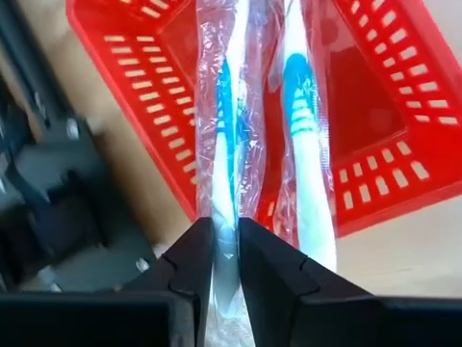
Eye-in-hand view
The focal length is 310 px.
In this picture, the red basket at (384, 116) is left of the gripper or right? right
How far off is the red basket at (384, 116) from whoever took this picture? 0.153 m
I want to point straight at the red basket at (384, 116). In my camera view, up or down? up
